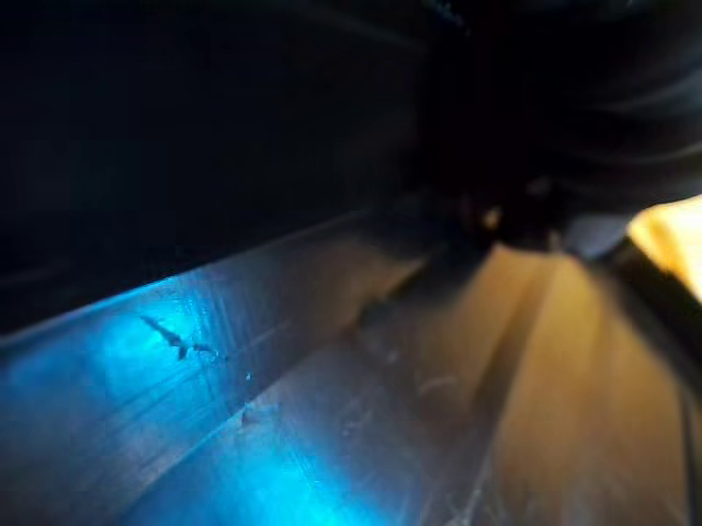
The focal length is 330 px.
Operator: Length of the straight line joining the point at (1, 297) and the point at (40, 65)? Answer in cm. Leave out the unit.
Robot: 7.4
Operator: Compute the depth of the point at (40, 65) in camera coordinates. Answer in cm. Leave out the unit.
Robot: 10.4
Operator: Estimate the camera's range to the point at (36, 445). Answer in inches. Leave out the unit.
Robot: 3.5
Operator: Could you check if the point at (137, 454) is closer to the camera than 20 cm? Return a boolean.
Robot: true
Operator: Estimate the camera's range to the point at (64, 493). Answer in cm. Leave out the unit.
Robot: 8.7
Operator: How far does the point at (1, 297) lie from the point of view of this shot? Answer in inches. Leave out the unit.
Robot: 3.9
